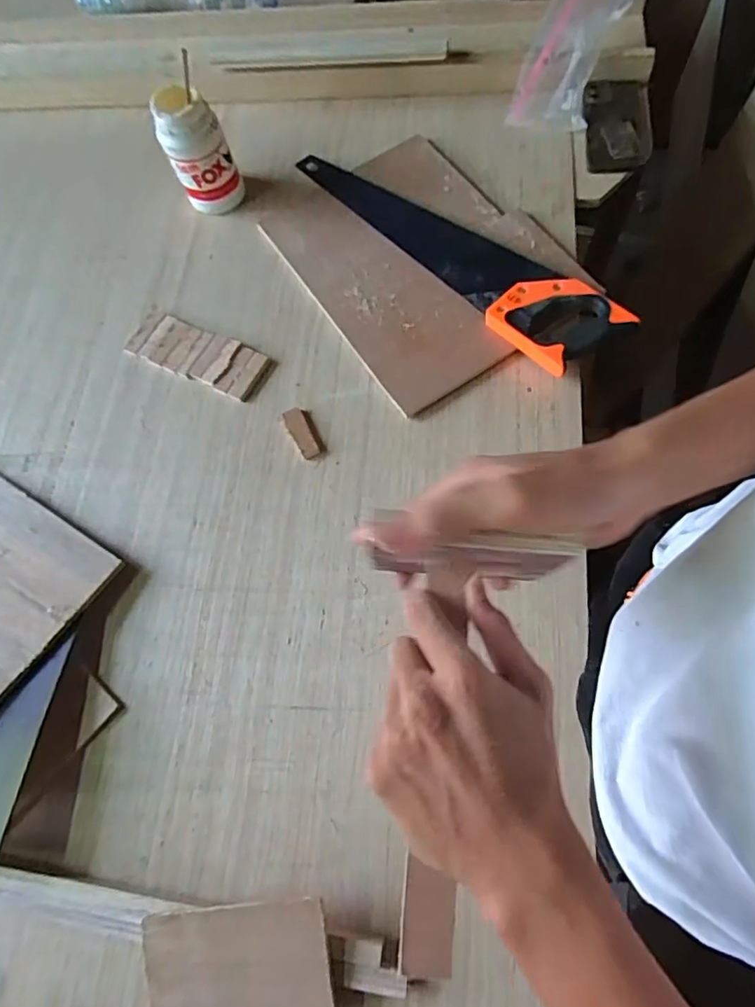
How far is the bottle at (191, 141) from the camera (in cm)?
74.0
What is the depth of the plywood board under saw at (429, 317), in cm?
73.0
